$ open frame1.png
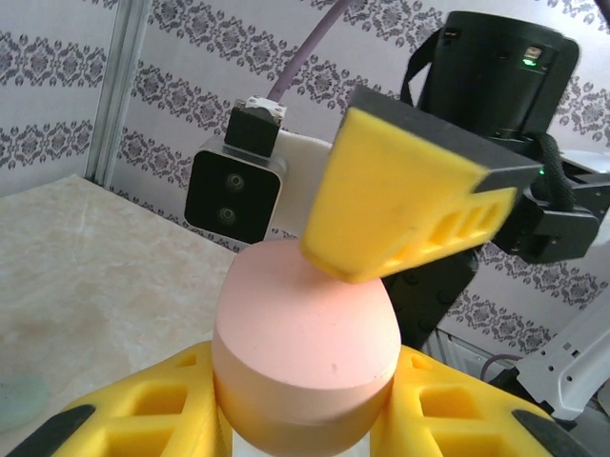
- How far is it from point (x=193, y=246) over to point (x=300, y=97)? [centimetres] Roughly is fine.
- 33 centimeters
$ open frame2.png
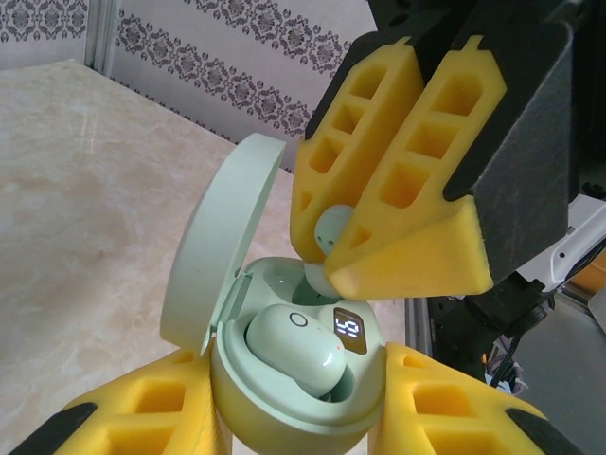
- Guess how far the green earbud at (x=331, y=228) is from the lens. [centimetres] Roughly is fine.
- 10 centimeters
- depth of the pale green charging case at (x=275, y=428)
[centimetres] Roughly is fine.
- 7 centimeters
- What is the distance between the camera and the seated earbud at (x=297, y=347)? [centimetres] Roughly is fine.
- 7 centimeters
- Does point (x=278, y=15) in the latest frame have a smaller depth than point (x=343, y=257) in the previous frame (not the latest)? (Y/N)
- N
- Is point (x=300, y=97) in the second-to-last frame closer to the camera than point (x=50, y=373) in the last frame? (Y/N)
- N
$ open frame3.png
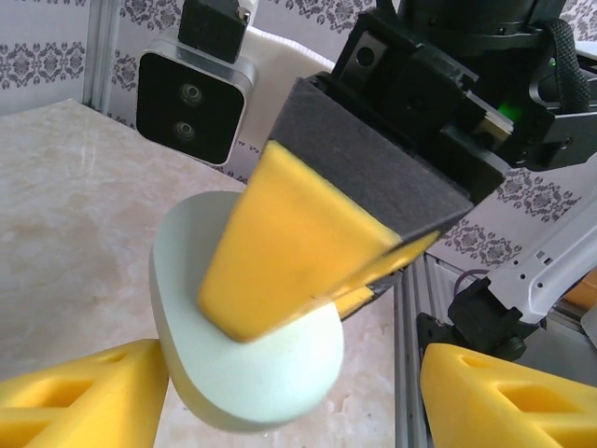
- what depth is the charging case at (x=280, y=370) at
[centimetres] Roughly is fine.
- 8 centimeters
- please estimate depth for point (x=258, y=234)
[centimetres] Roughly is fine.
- 8 centimeters
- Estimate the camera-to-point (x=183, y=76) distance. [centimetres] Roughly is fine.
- 13 centimeters
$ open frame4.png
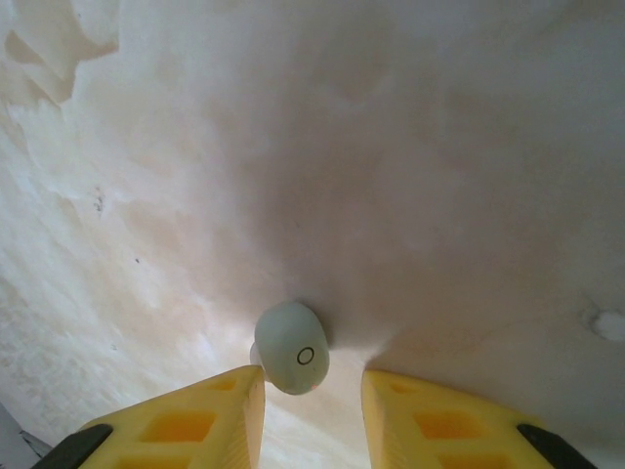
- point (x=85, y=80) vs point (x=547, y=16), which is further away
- point (x=85, y=80)
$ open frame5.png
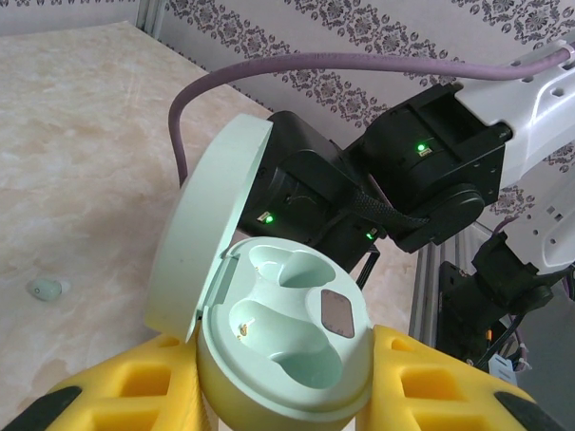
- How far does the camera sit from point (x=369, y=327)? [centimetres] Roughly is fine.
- 9 centimeters
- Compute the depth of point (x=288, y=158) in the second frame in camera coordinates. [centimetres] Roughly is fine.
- 77 centimeters
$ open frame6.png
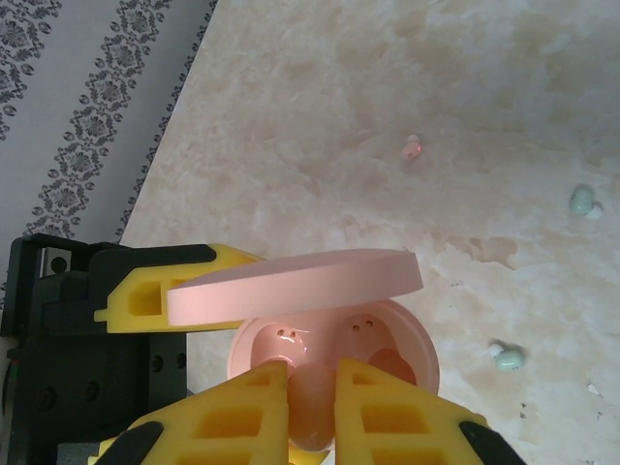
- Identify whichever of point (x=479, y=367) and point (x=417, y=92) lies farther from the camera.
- point (x=417, y=92)
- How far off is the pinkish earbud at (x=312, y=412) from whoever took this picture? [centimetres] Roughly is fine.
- 8 centimeters
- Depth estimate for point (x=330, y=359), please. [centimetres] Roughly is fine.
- 10 centimeters
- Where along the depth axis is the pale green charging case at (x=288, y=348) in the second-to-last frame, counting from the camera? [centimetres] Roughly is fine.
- 8 centimeters
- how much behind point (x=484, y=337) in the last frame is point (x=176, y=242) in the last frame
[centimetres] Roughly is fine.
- 21 centimeters
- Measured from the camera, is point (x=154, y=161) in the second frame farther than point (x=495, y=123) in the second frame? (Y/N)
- Y
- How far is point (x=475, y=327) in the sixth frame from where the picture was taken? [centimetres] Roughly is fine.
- 34 centimeters
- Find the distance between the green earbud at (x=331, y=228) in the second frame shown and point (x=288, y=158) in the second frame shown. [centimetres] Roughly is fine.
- 69 centimeters
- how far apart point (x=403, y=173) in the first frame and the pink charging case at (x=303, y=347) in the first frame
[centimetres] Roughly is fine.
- 4 centimeters
